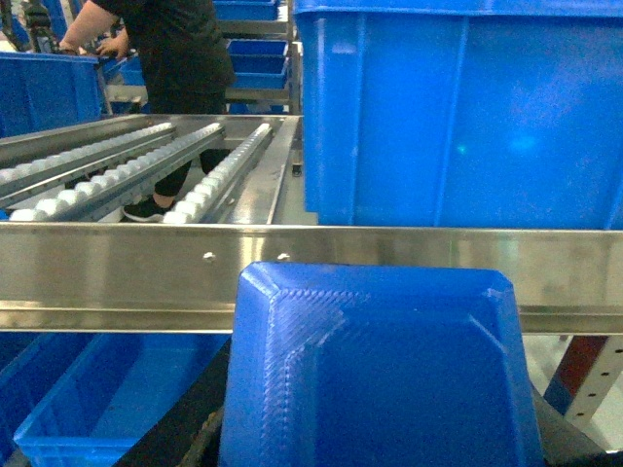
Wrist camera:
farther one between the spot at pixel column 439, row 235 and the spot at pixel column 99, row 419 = spot at pixel column 99, row 419
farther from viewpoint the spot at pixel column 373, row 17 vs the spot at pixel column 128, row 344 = spot at pixel column 128, row 344
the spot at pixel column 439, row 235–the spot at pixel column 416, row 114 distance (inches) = 3.5
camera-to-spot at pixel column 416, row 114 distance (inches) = 10.6
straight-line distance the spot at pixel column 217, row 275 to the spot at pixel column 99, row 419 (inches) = 27.0
